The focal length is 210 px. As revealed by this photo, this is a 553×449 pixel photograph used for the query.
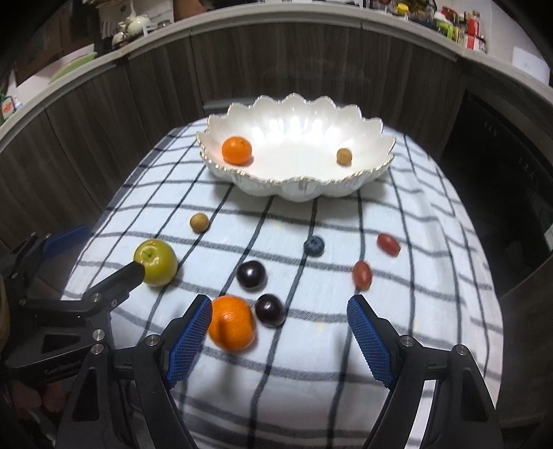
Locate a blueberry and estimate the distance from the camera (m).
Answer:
(314,246), 0.212 m

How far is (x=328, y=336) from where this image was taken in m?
0.17

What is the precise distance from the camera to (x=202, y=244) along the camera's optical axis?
0.758 feet

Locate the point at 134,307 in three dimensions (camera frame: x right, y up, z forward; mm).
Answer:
(-156, -74, 180)

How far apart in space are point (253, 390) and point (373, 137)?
363 mm

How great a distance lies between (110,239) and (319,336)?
0.978 ft

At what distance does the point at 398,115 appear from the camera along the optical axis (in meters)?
0.60

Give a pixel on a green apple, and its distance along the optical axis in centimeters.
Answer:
(156, 262), 17.4 centimeters

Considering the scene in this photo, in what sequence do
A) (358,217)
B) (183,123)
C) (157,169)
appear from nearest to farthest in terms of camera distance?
1. (358,217)
2. (157,169)
3. (183,123)

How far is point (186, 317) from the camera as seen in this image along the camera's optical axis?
0.09 meters

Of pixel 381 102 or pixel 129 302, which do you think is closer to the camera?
pixel 129 302

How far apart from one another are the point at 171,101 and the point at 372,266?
0.97m

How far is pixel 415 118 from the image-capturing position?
58.3 cm

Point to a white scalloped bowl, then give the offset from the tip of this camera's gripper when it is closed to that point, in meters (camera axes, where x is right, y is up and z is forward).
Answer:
(241, 180), offset (-0.041, 0.096, 0.081)

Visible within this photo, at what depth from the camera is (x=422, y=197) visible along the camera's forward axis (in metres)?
0.25

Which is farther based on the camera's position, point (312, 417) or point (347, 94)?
point (347, 94)

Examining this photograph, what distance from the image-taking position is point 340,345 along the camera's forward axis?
16.2cm

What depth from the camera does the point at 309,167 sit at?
304 millimetres

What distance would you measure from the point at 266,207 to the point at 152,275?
15.5 centimetres

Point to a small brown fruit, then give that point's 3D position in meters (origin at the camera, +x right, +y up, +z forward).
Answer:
(199, 222), at (-0.092, 0.018, 0.232)

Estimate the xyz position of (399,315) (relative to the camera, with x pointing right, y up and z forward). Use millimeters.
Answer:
(114, -74, 172)
